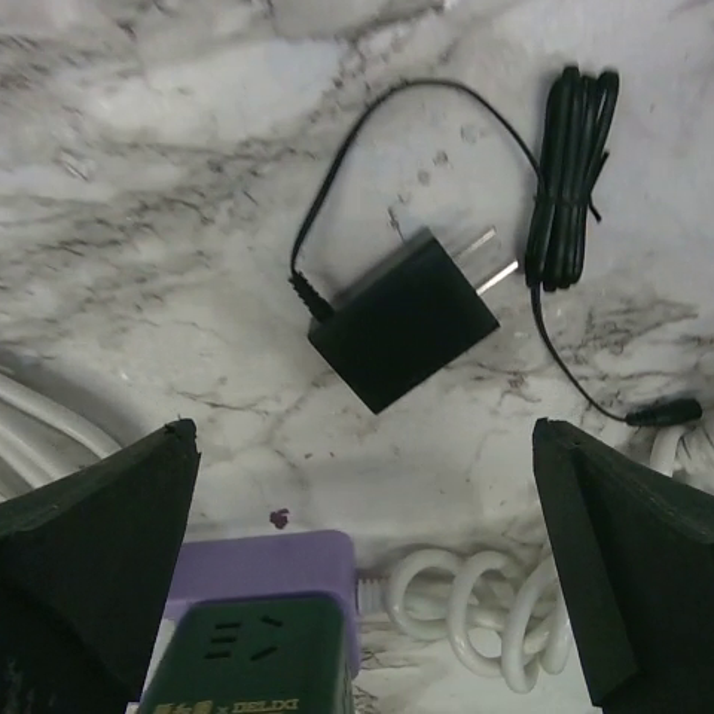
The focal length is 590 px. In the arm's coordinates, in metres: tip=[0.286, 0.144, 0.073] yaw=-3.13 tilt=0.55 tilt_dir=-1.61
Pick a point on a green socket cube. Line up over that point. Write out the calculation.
Green socket cube: pixel (247, 662)
Spot straight below the gripper: (371, 378)
Offset right in the image ≈ -0.039 m
Offset up in the image ≈ -0.072 m
Image right, in the arm's axes = (cos(yaw), sin(yaw)) = (cos(-3.13), sin(-3.13)) = (-1.000, -0.012)
Image up, in the arm's axes = (-sin(yaw), cos(yaw)) = (0.012, -1.000)
Move = offset right × image right + offset up × image up = -0.039 × (-1.000, -0.012) + (-0.072) × (0.012, -1.000) = (0.038, 0.072) m
New position = tip + move = (0.286, 0.144) + (0.038, 0.072) = (0.324, 0.216) m
Distance to move = √(0.038² + 0.072²) = 0.081 m
Lined up before moving (within 0.02 m)? 0.081 ≥ 0.02, so no
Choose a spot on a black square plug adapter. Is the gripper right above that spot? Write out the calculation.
Black square plug adapter: pixel (403, 320)
Spot straight below the gripper: (371, 378)
Offset right in the image ≈ 0.010 m
Offset up in the image ≈ 0.020 m
Image right, in the arm's axes = (cos(yaw), sin(yaw)) = (cos(-3.13), sin(-3.13)) = (-1.000, -0.012)
Image up, in the arm's axes = (-sin(yaw), cos(yaw)) = (0.012, -1.000)
Move = offset right × image right + offset up × image up = 0.010 × (-1.000, -0.012) + 0.020 × (0.012, -1.000) = (-0.010, -0.020) m
New position = tip + move = (0.286, 0.144) + (-0.010, -0.020) = (0.276, 0.124) m
Distance to move = √((-0.010)² + (-0.020)²) = 0.022 m
Lined up (within 0.02 m)? 0.022 ≥ 0.02, so no
